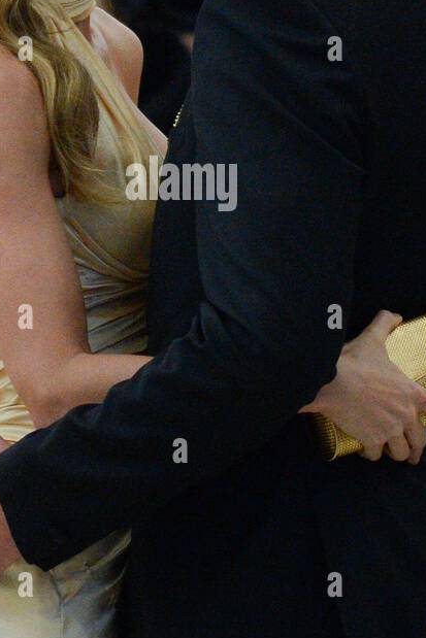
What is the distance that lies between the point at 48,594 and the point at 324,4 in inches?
27.9

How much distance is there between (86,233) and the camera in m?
3.83

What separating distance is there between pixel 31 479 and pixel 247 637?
0.79ft

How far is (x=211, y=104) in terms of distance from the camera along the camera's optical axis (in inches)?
129

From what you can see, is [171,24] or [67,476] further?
[171,24]

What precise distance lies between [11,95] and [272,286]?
2.03ft

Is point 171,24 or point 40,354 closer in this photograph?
point 40,354

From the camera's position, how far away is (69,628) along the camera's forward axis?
3.65 meters

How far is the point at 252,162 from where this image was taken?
3.18 metres

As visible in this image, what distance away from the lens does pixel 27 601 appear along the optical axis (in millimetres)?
3647

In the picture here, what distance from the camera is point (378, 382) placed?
3.31 m

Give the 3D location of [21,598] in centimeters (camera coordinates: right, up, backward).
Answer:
(-19, -27, -365)

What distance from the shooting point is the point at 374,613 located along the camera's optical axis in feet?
10.9

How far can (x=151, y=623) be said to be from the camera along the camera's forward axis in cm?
346

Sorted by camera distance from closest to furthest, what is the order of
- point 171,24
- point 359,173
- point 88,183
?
point 359,173 < point 88,183 < point 171,24

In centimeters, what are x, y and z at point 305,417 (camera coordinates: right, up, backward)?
(9, -9, -342)

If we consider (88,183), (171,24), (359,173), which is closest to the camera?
(359,173)

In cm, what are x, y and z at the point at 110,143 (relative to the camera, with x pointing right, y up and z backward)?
(-11, 19, -393)

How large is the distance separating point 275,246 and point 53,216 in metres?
0.57

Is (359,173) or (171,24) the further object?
(171,24)

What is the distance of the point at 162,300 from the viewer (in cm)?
347

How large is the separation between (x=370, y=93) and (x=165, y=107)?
3456mm

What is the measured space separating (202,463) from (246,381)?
0.39 ft
